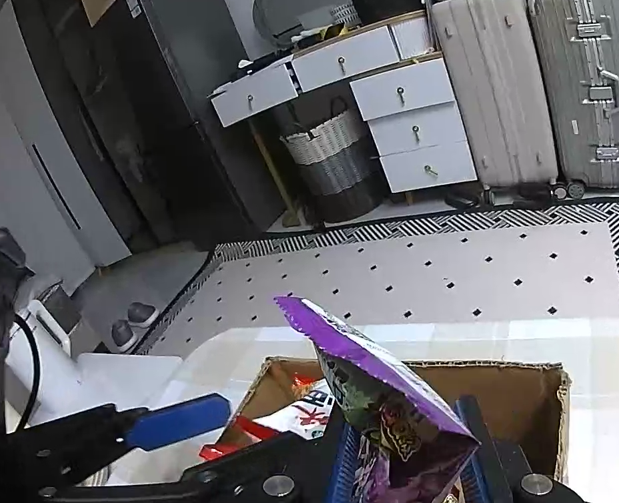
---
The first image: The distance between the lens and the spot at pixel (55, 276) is 2.98 m.
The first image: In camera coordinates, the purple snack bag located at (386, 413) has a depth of 0.09 m.
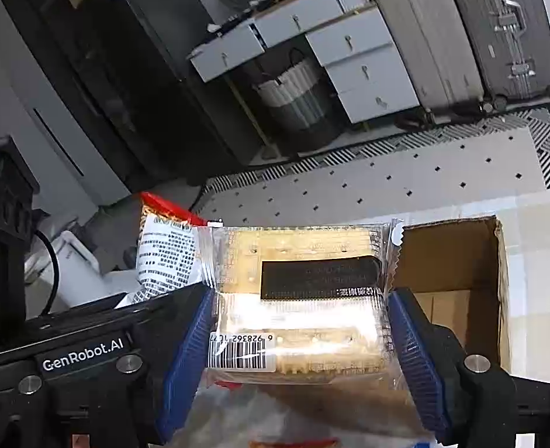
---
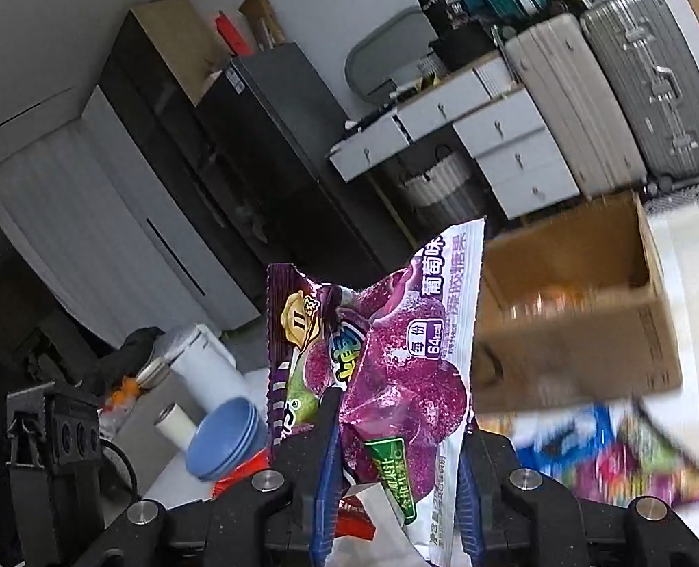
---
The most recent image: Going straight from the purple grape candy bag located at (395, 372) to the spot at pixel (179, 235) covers 3.41 m.
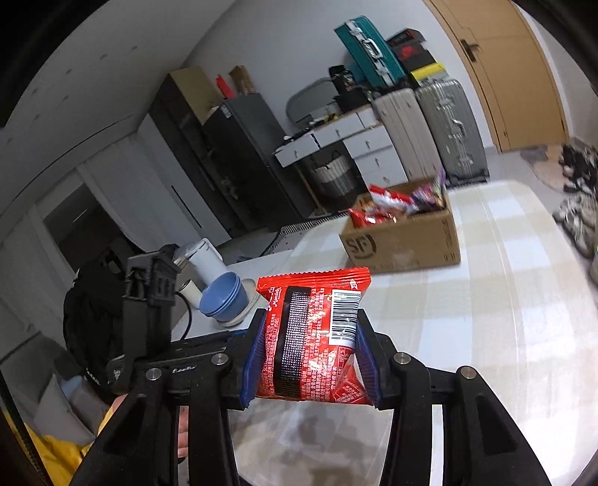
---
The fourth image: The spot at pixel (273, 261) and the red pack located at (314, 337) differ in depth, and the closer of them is the red pack located at (314, 337).
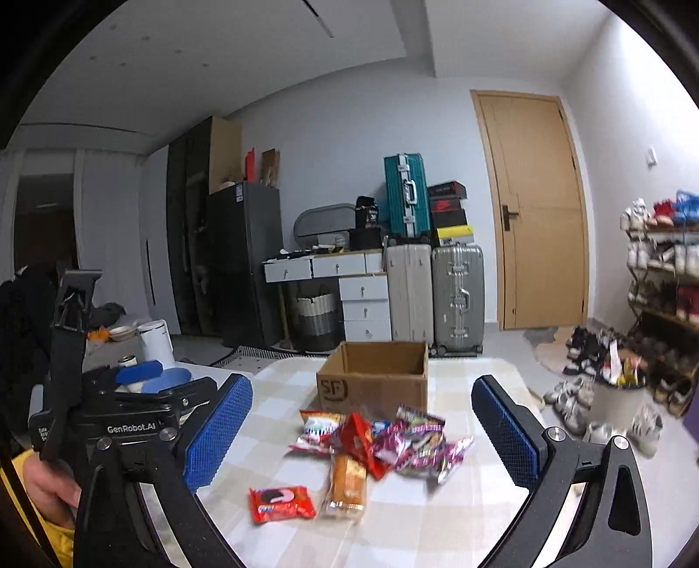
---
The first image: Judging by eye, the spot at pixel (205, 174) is 1.99 m from the camera.
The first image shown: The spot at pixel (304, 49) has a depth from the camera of 1.50 m.
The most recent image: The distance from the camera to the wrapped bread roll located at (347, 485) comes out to 0.32 m.
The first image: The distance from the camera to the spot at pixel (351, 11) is 1.50 m.
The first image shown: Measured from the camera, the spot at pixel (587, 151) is 1.21 m away.
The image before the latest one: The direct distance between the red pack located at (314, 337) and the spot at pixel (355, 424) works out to 0.22 m.
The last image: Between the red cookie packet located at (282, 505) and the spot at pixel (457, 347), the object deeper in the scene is the spot at pixel (457, 347).
